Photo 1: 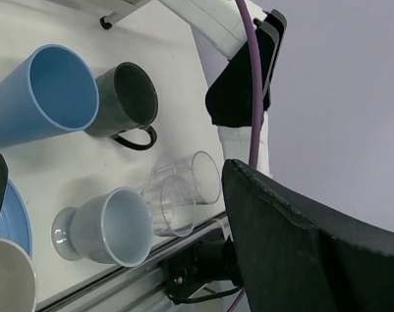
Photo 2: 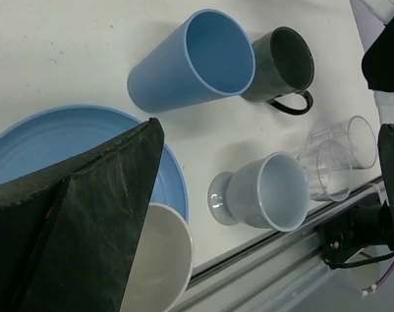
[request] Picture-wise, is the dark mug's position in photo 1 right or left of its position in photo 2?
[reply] left
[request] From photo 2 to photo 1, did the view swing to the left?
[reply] no
